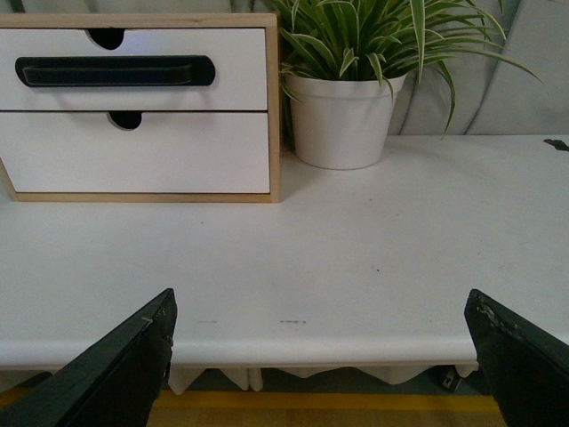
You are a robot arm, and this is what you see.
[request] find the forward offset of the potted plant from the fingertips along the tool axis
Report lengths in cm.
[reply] Approx. 37.6 cm
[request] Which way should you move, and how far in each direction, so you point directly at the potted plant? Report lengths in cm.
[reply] Right 6.7 cm, up 3.2 cm
